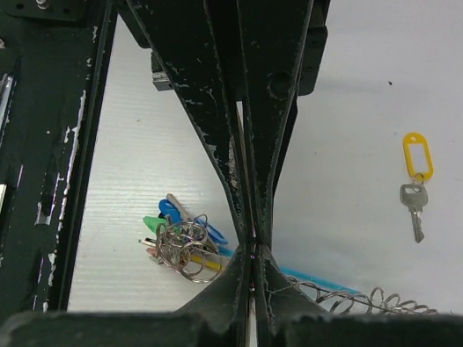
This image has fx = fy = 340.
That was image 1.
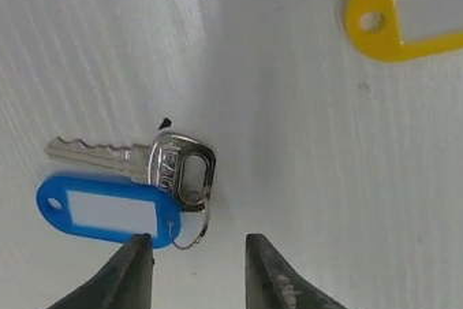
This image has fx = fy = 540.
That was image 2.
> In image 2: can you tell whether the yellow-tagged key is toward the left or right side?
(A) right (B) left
(A)
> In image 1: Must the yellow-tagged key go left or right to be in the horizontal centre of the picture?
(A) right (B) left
(B)
